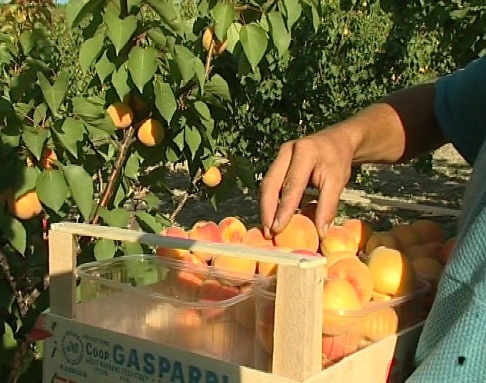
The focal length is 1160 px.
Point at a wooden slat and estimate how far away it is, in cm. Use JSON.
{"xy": [189, 244], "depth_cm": 108.9}
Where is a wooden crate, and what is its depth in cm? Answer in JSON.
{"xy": [183, 366], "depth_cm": 108.1}
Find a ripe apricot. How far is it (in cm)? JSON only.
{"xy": [391, 271], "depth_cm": 116.2}
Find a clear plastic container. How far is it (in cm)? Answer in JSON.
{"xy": [171, 305], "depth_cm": 113.3}
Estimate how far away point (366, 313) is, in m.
1.084
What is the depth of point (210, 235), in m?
1.260
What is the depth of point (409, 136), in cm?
141.5
